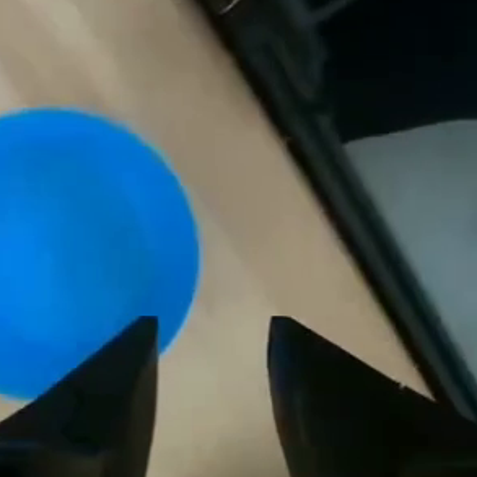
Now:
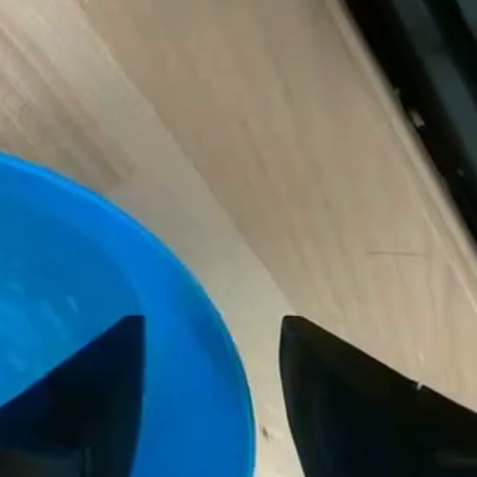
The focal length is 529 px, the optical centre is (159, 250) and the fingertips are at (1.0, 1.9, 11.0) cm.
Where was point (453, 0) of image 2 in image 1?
[287, 76]
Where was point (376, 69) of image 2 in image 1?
[270, 123]
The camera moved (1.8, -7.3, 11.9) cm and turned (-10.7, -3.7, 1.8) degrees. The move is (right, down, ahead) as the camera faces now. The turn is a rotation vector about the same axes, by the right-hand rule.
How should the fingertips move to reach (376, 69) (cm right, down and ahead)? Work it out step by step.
In image 1: (270, 123)
Lens distortion: small
Without the rotation = (270, 123) rotated by (10.7, 3.7, -1.8) degrees = (309, 5)
Parallax in x = 309 - 376 = -67 px
Pixels from centre = 309 - 159 = 150 px
Depth = (focal length * move right - pixels from centre * move ahead) / parallax = (529 * 1.8 - 150 * 11.9) / (-67) = (952.2 - 1785) / (-67) = -832.8 / (-67) = 12.4 cm
Right of the camera = (x - centre x) * depth / focal length = (376 - 159) * 12.4 / 529 = 5.1 cm
Down from the camera = (y - centre y) * depth / focal length = (69 - 250) * 12.4 / 529 = -4.2 cm
Offset = (right, down, depth) - fingertips = (5.1, -4.2, 12.4) - (1.0, 1.9, 11.0) = (4.1, -6.1, 1.4) cm
Between the fingers? no
